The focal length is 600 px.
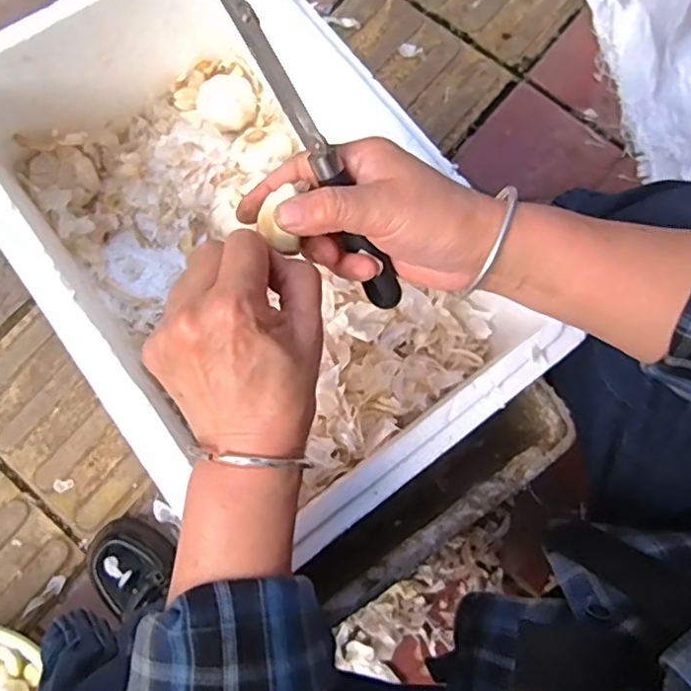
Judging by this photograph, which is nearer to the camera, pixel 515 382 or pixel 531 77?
pixel 515 382

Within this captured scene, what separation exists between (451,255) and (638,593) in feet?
0.648

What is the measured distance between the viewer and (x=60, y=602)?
740 mm

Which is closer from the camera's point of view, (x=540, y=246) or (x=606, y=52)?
(x=540, y=246)

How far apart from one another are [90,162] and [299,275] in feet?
1.179

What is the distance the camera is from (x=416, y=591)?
75.8 cm

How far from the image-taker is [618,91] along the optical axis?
0.927 m

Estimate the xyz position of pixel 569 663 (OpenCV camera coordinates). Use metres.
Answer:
(0.113, 0.161, 0.319)

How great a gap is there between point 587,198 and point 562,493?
395 mm

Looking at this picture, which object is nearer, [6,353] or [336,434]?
[336,434]

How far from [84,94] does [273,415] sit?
1.317 feet

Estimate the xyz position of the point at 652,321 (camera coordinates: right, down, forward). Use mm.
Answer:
(155, -13, 310)

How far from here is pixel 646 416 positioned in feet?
1.341

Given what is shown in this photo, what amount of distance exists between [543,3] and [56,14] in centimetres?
80.9

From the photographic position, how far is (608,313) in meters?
0.314

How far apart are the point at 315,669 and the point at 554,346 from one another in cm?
24.9

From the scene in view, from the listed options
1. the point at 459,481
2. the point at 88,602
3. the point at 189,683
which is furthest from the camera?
the point at 88,602

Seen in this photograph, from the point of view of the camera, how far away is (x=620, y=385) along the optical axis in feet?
1.403

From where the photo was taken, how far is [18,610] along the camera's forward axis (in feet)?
2.412

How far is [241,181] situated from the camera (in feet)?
1.755

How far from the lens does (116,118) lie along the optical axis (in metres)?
0.559

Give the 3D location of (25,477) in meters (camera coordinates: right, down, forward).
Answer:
(-0.412, 0.168, 0.764)

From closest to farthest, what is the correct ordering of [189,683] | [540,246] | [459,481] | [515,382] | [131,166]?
1. [189,683]
2. [540,246]
3. [515,382]
4. [131,166]
5. [459,481]
